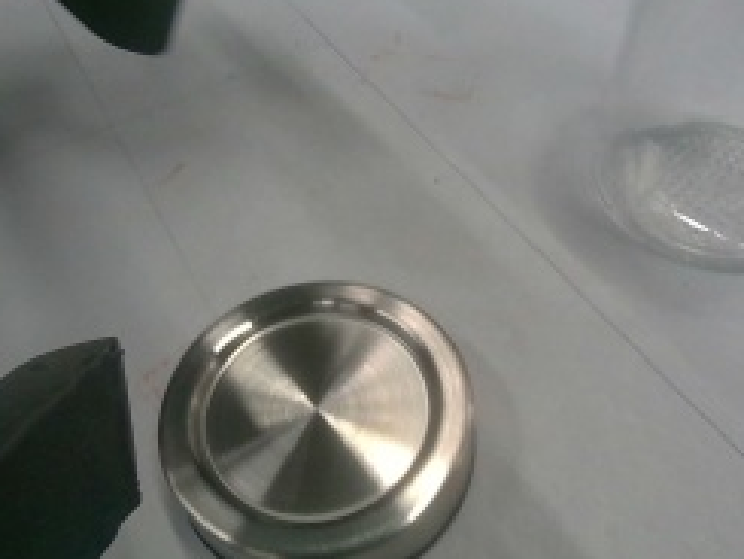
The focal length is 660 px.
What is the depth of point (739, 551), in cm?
14.4
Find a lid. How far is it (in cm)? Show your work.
Pixel: (320, 432)
Endpoints: (162, 435), (469, 435)
Size in pixels = 469 − 162 = 307 px
Real size ≈ 6.9 cm
Distance = focal length × real size ÷ size in pixels = 660 × 6.9 ÷ 307 = 14.8 cm
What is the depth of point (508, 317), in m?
0.184
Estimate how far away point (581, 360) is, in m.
0.175
